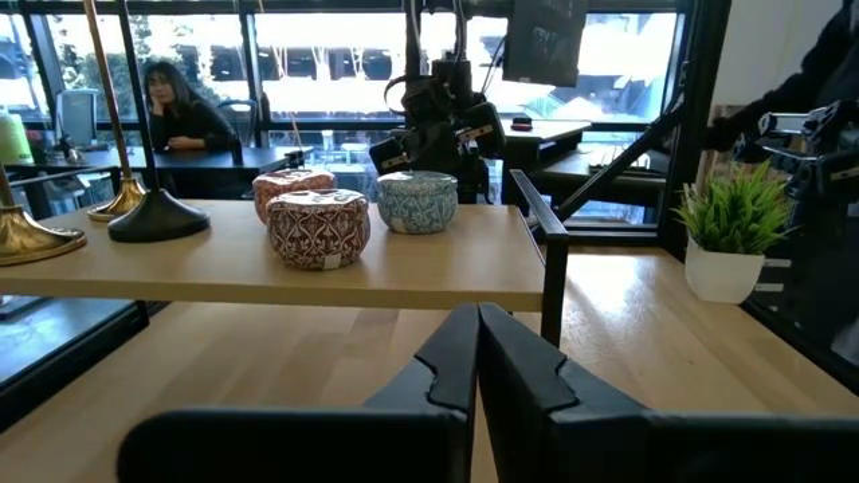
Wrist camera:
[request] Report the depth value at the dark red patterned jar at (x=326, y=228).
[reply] 24.9cm or so.
